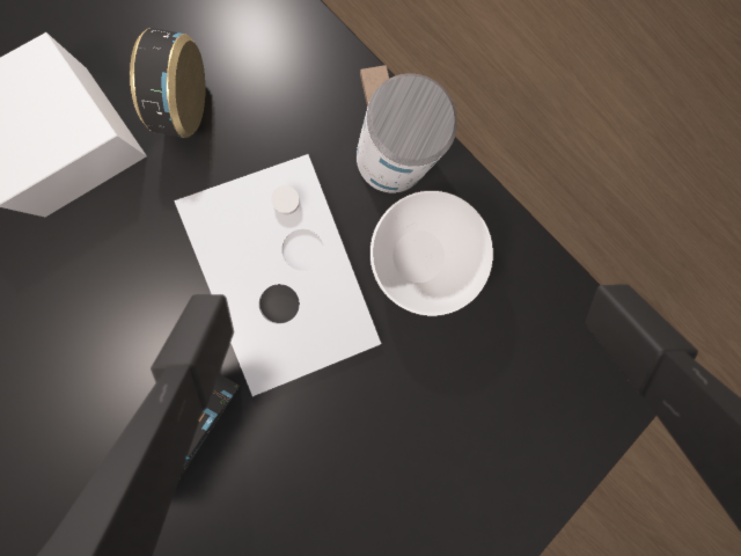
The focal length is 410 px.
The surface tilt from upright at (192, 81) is 0°.
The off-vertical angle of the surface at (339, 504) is 90°.
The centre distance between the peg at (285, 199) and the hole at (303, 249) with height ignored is 2 inches.
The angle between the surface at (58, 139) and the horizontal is 0°.
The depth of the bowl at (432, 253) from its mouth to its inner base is 2 inches.
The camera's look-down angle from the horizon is 83°.
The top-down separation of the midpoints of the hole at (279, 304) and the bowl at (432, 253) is 6 inches.
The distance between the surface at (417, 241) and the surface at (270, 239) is 6 inches.
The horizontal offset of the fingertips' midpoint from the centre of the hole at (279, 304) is 3 inches.
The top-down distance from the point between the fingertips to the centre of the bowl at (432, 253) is 3 inches.
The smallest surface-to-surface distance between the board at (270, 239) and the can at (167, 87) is 2 inches.
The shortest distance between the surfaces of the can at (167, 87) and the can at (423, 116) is 6 inches.
